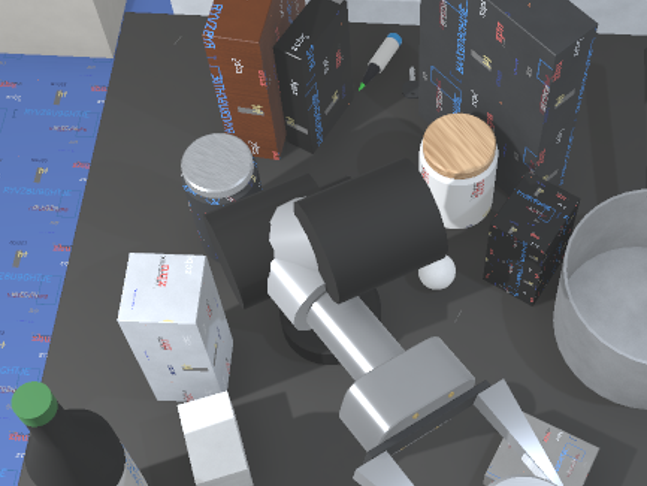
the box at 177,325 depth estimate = 1026 mm
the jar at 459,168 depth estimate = 1173 mm
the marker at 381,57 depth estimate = 1374 mm
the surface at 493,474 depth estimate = 1097 mm
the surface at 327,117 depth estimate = 1320 mm
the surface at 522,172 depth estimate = 1226 mm
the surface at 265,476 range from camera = 1144 mm
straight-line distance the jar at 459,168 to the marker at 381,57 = 258 mm
